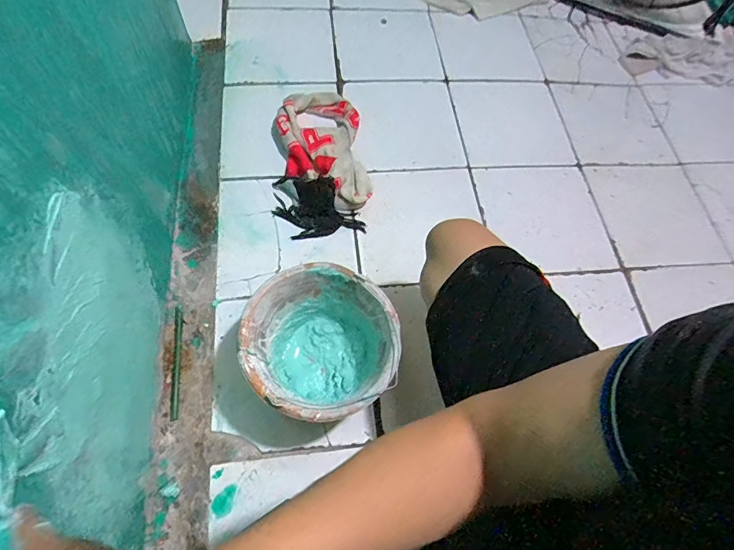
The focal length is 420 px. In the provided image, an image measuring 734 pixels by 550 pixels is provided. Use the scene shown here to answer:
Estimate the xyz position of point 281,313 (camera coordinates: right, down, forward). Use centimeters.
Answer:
(-15.5, 6.9, 76.4)

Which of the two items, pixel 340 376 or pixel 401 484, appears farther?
pixel 340 376

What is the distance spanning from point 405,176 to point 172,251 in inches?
21.60

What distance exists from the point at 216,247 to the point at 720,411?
0.858 meters

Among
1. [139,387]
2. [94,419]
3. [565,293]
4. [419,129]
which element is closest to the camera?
[94,419]

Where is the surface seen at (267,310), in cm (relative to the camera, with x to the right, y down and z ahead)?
(-17.2, 6.1, 73.2)

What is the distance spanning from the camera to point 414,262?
0.936 meters

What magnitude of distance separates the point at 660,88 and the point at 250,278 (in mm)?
1360

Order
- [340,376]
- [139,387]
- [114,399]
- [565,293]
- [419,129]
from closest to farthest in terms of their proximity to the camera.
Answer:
[114,399] → [139,387] → [340,376] → [565,293] → [419,129]

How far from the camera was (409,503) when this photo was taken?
0.302 meters

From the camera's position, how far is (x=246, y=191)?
975 mm

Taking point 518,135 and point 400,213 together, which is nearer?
point 400,213

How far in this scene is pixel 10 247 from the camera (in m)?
0.402

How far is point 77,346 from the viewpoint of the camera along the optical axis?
504 millimetres

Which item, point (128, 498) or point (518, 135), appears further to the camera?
point (518, 135)

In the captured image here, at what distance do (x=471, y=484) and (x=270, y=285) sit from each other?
18.95 inches

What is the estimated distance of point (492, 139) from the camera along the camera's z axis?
1.320 metres

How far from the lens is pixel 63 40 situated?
536mm

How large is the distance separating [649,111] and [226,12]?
1.315 meters

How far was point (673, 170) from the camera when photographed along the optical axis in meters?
1.118

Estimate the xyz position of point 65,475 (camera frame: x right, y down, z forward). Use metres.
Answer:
(-0.329, 0.218, 0.461)

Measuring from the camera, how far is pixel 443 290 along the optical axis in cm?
61.1

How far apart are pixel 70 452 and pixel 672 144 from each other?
163.9 cm
